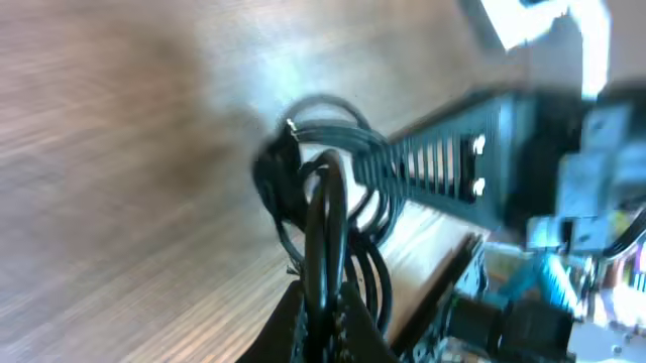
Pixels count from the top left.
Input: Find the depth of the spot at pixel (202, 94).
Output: Approximately 20.8 centimetres.
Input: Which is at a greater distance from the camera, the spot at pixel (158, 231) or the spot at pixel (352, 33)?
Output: I think the spot at pixel (352, 33).
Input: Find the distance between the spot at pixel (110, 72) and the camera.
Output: About 17.2 centimetres from the camera.
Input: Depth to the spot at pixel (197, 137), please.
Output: 20.9 centimetres from the camera.
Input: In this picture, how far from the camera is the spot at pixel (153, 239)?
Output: I'd estimate 19.7 centimetres.
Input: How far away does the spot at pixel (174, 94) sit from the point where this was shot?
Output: The spot at pixel (174, 94) sits about 19.6 centimetres away.
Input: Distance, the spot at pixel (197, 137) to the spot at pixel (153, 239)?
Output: Looks like 6.8 centimetres.
